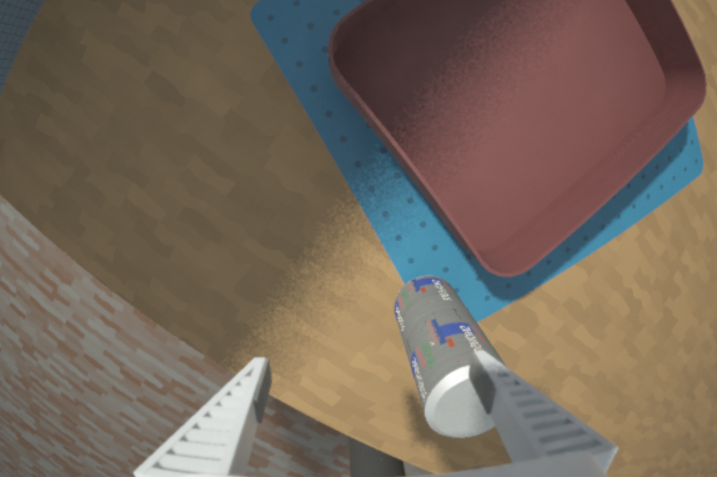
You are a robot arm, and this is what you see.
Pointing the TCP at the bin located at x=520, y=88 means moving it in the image up.
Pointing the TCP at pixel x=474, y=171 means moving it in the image up.
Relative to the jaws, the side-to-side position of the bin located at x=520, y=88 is 128 millimetres to the right.
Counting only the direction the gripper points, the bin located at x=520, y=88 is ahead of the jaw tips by 164 millimetres.
